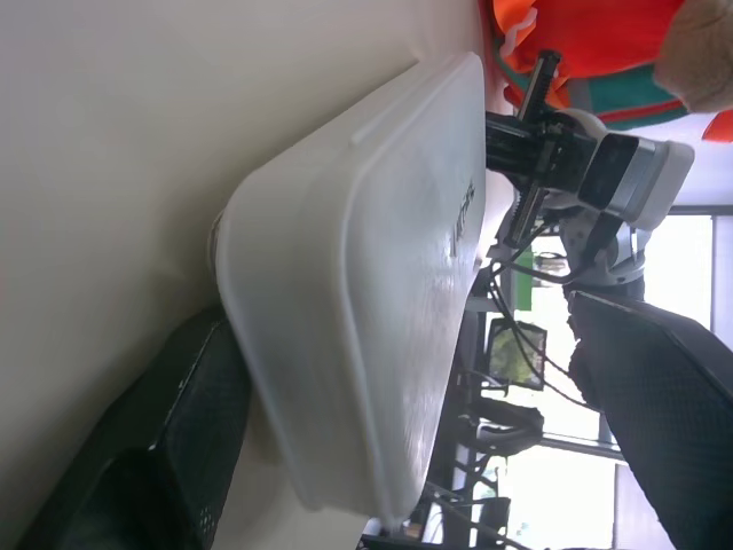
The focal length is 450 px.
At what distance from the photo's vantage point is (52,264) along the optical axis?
63 millimetres

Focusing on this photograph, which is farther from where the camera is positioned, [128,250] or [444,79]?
[444,79]

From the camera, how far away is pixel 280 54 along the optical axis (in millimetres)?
97

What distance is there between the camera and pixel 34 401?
0.207 feet

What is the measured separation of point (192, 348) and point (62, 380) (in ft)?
0.065

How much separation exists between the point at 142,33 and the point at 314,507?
0.303 feet

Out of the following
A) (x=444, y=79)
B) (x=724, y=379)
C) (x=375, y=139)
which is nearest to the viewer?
(x=724, y=379)

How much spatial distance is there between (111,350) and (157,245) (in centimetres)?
1.8

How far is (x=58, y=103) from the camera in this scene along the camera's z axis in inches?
2.41

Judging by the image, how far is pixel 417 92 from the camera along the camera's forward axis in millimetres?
117

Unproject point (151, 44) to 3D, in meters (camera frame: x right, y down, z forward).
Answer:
(-0.034, -0.037, 0.071)

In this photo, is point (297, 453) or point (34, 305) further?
point (297, 453)

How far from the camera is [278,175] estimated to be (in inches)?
2.76

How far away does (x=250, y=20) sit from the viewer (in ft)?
0.288

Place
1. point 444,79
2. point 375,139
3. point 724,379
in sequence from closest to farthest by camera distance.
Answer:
point 724,379 → point 375,139 → point 444,79

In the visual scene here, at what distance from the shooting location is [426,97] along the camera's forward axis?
0.112 meters

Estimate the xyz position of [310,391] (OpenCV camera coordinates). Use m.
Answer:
(-0.009, 0.019, 0.074)

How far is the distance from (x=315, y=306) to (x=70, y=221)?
0.122ft

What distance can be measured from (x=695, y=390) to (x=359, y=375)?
48 millimetres

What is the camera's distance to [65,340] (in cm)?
6.5

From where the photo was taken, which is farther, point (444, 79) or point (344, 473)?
point (444, 79)

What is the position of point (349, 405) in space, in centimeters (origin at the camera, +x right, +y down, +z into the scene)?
(-0.3, 2.1, 7.2)

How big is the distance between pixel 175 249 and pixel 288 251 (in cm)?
2.8
